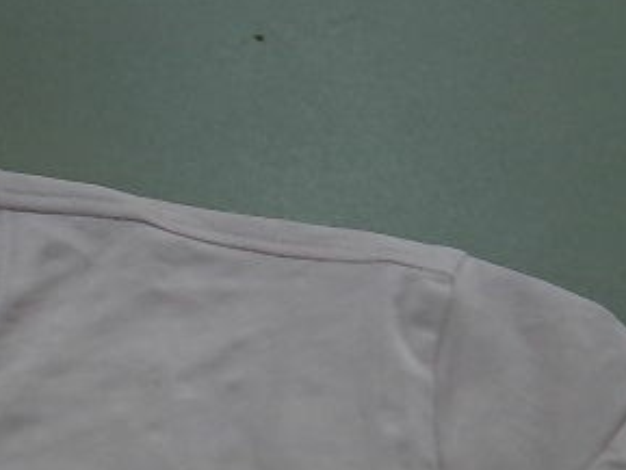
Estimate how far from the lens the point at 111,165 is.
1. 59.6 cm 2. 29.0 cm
2. 29.0 cm
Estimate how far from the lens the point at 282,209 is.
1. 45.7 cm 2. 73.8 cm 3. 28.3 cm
3. 28.3 cm
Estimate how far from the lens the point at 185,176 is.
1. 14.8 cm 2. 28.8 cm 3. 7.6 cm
2. 28.8 cm
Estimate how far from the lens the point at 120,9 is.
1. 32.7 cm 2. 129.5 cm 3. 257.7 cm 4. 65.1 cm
1. 32.7 cm
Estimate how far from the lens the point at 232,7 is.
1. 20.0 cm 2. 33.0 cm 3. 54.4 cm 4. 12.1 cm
2. 33.0 cm
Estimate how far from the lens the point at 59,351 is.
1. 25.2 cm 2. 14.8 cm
1. 25.2 cm
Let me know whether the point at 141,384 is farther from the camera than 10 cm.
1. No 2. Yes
2. Yes
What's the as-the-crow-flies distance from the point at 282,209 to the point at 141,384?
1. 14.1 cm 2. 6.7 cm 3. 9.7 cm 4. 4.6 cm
2. 6.7 cm
